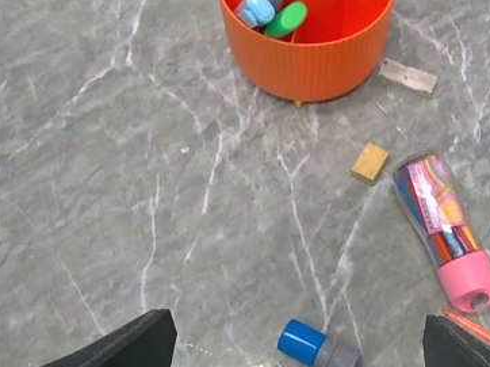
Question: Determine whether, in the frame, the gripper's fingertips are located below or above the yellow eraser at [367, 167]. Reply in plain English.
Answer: In the frame, the gripper's fingertips are below the yellow eraser at [367, 167].

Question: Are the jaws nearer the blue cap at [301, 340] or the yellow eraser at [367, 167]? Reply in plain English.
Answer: The blue cap — that one's closer.

